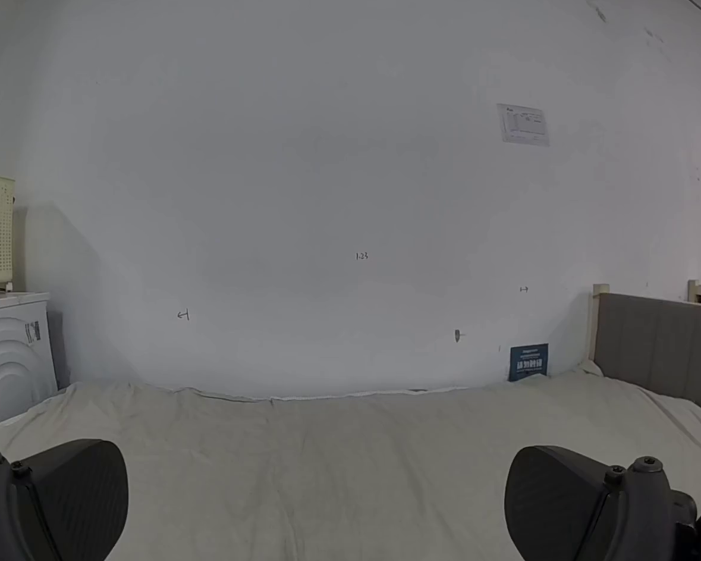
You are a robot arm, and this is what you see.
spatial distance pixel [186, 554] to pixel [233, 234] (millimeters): 974
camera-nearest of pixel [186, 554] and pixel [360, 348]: pixel [186, 554]
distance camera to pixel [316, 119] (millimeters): 1116
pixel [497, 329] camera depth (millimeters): 1182
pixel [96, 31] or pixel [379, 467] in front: pixel [379, 467]
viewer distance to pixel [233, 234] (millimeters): 1123
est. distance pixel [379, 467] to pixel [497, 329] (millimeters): 748
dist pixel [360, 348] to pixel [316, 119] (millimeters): 824
